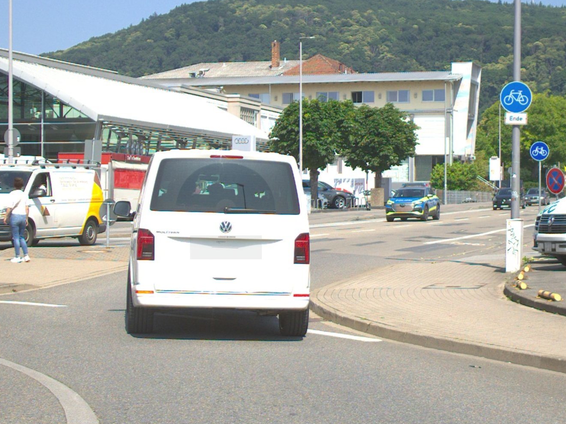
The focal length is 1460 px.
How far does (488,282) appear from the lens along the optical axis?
24118 mm

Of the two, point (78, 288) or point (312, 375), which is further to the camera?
point (78, 288)

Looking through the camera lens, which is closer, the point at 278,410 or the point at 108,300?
the point at 278,410

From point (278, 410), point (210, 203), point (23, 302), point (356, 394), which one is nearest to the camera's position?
point (278, 410)

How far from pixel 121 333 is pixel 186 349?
4.72ft

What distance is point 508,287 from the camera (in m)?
22.6

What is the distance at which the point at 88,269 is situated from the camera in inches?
1063

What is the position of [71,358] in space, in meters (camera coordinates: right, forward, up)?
(-1.88, 13.07, -1.30)

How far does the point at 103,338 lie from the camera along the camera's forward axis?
14832 millimetres

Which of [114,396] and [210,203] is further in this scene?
[210,203]

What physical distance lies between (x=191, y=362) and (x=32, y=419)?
13.1ft

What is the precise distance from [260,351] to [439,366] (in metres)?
1.83

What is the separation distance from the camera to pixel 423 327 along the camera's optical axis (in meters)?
15.9

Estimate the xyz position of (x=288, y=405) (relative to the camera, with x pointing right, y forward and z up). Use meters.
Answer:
(0.04, 10.33, -1.36)

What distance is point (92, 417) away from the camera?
30.0 feet

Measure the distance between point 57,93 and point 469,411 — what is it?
214 ft

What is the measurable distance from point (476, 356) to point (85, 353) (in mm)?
3759

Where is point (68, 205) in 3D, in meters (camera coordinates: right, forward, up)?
(-5.07, 34.56, 0.15)

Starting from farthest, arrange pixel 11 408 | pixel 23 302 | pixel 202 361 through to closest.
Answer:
pixel 23 302, pixel 202 361, pixel 11 408

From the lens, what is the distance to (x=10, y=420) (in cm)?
901

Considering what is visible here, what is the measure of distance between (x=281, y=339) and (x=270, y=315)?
295 mm

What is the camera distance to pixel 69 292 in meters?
22.3

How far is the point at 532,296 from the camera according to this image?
1903 centimetres
